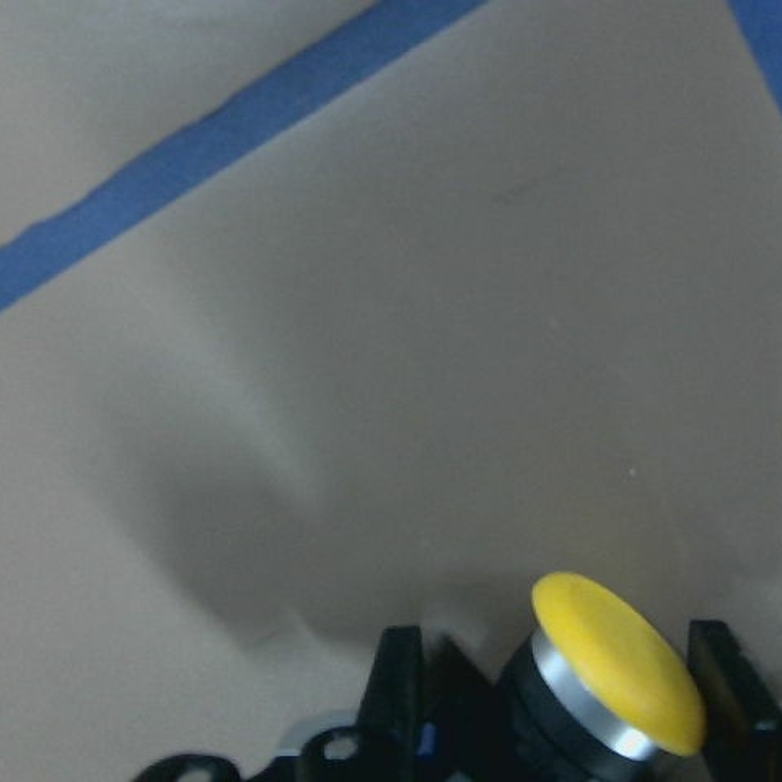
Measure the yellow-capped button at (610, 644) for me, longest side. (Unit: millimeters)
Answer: 40
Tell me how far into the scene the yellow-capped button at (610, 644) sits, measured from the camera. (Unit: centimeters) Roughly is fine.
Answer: 13
